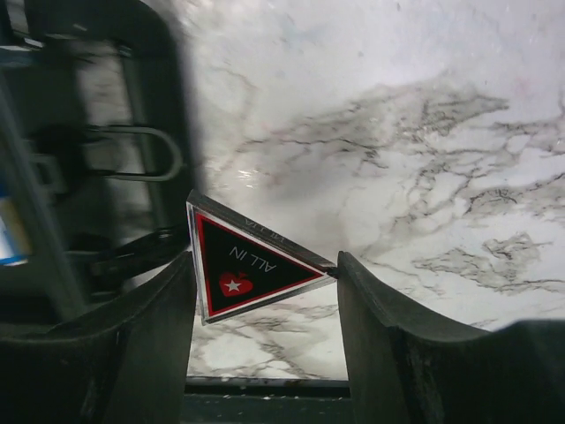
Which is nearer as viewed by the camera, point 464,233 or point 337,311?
point 464,233

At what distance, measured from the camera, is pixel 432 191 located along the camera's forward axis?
0.190 metres

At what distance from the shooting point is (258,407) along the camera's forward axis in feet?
1.012

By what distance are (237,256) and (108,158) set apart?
90mm

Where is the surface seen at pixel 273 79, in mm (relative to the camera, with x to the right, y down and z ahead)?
(-6, -67, 171)

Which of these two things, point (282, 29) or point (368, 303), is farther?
point (282, 29)

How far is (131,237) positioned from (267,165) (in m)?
0.107

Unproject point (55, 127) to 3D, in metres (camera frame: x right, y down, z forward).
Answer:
(-0.105, -0.039, 0.155)

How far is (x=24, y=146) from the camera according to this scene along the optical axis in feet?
0.475

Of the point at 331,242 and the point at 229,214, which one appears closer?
the point at 229,214

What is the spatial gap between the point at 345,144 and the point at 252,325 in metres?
0.151

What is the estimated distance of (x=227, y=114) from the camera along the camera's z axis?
7.16 inches

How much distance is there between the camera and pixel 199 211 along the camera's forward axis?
13.1 cm

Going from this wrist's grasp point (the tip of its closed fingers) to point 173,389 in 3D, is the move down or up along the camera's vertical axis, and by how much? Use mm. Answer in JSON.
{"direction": "down", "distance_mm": 31}

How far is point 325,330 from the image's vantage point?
0.823 ft

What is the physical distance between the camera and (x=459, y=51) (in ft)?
0.512

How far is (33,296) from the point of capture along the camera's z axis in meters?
0.207

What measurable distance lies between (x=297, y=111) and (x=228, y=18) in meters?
0.053

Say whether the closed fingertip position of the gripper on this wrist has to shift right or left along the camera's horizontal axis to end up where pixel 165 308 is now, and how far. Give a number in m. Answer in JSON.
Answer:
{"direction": "left", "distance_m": 0.027}

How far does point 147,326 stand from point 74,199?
122mm

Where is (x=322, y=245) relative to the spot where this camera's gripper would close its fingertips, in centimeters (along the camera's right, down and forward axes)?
(2.9, -0.1, 6.6)

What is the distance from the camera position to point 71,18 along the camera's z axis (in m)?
0.135

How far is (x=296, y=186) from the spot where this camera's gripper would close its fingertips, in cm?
6.1

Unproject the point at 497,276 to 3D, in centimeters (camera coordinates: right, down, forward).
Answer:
(13.1, 3.9, 21.2)

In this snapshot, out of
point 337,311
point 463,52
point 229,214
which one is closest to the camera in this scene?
point 229,214

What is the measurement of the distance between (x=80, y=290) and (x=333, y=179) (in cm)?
15.0

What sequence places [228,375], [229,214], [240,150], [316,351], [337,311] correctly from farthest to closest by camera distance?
1. [228,375]
2. [316,351]
3. [337,311]
4. [240,150]
5. [229,214]
